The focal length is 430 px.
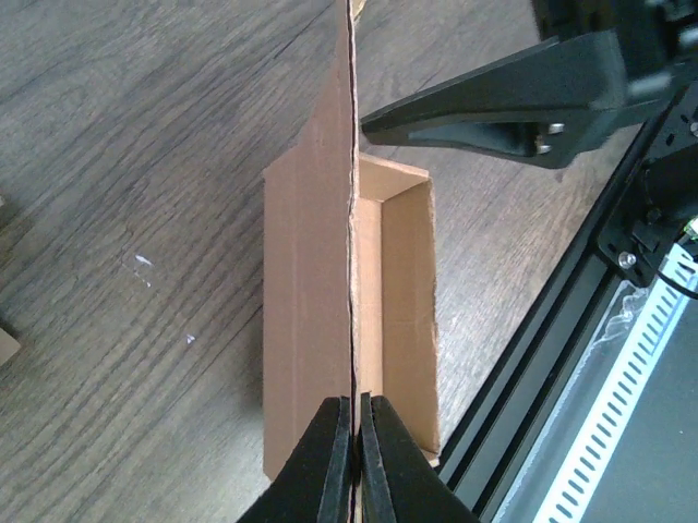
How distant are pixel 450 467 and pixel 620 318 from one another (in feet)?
0.678

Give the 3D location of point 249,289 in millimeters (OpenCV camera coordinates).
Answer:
(-76, 17, 310)

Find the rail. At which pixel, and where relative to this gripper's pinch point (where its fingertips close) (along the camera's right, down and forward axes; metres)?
(513,381), offset (0.133, 0.063, 0.260)

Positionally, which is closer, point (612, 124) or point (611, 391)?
point (612, 124)

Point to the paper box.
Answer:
[305, 327]

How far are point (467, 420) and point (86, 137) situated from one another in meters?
0.353

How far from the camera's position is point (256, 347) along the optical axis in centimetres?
30.6

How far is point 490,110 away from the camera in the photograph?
5.00 inches

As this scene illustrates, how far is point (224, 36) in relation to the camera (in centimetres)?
33.5

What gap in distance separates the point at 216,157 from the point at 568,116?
0.260 meters

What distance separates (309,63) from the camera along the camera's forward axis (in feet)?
1.151

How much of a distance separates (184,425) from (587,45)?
29.7cm

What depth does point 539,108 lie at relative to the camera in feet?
0.394

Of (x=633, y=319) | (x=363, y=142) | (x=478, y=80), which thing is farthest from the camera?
(x=633, y=319)

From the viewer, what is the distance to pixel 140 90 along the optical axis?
0.312 m

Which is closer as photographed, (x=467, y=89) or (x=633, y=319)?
(x=467, y=89)

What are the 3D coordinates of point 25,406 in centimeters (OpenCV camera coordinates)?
(-20.4, 8.8, 26.3)

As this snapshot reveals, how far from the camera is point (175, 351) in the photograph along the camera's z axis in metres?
0.291

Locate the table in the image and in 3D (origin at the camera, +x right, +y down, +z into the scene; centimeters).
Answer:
[132,217], at (-15.5, -3.3, 29.7)

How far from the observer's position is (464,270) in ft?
1.177
